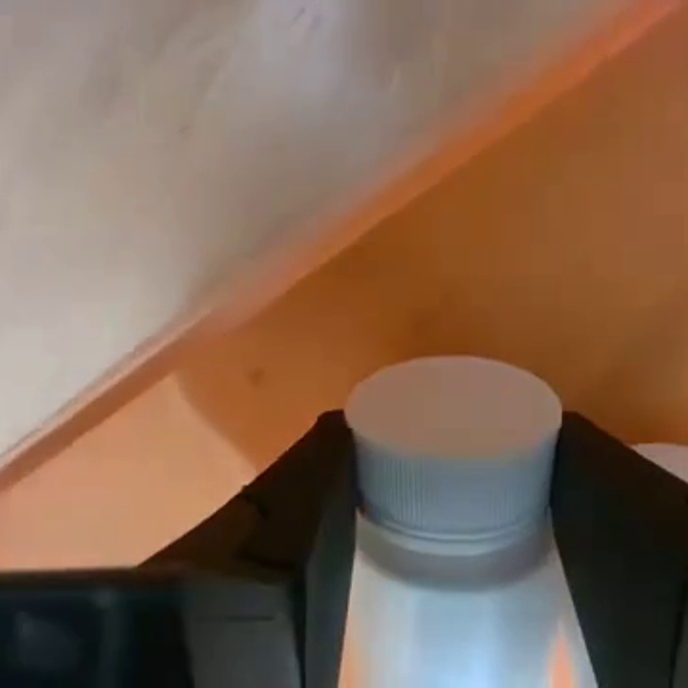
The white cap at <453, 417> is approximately 29 mm in width.
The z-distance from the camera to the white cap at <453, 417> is 98 mm.
